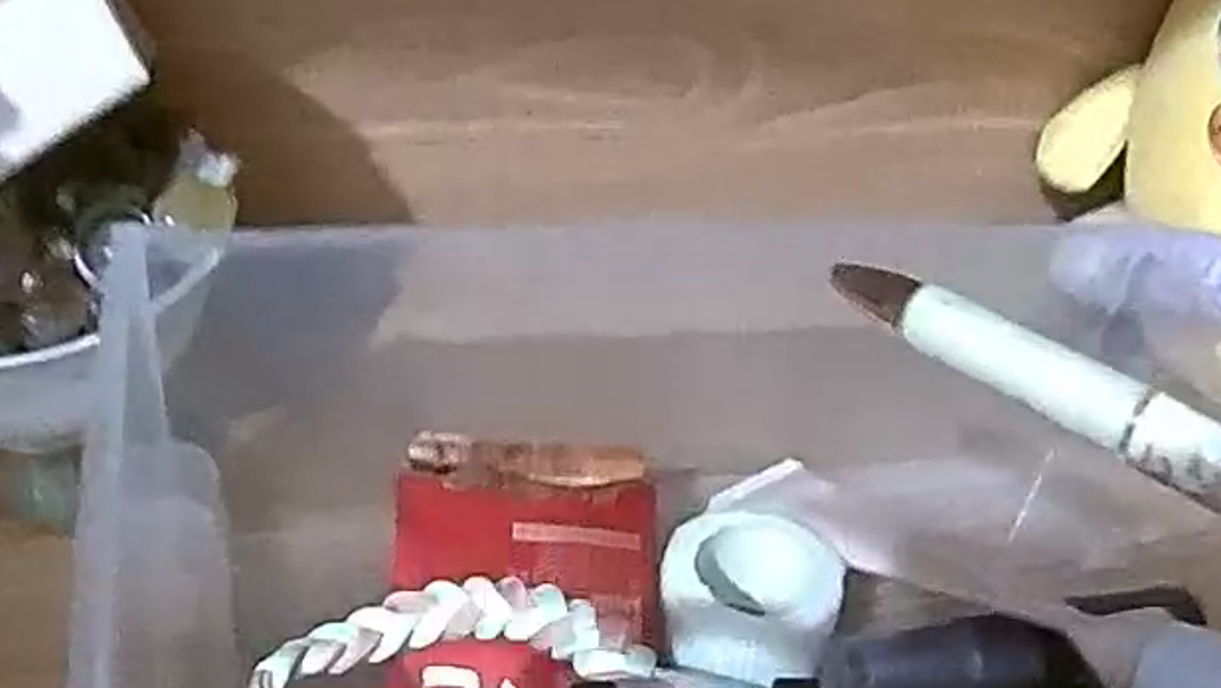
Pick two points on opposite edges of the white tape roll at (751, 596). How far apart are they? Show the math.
Real size ~ 3.7 cm
Edge pixels: (660, 577), (836, 613)
Size in the image = sqrt((836 - 660)**2 + (613 - 577)**2) = 180 px
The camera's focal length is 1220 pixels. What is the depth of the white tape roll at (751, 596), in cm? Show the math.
Depth = focal length * real size / size in the image = 1220 * 3.7 / 180 = 25.1 cm
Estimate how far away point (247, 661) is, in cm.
24.3
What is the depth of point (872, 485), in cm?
32.5
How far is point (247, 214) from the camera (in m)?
0.34
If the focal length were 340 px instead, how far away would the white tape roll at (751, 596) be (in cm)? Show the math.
Depth = focal length * real size / size in the image = 340 * 3.7 / 180 = 7.0 cm
